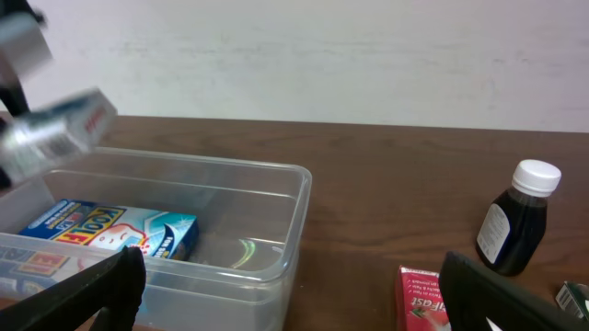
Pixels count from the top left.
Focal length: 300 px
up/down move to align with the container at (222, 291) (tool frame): 8.2 centimetres down
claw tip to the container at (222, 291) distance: 11.5 centimetres
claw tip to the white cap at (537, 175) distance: 25.3 centimetres
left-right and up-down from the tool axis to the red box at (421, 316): 9.7 centimetres right / 12.4 centimetres down
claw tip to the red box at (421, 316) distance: 17.8 centimetres
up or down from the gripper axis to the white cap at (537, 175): down
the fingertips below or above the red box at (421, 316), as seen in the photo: above
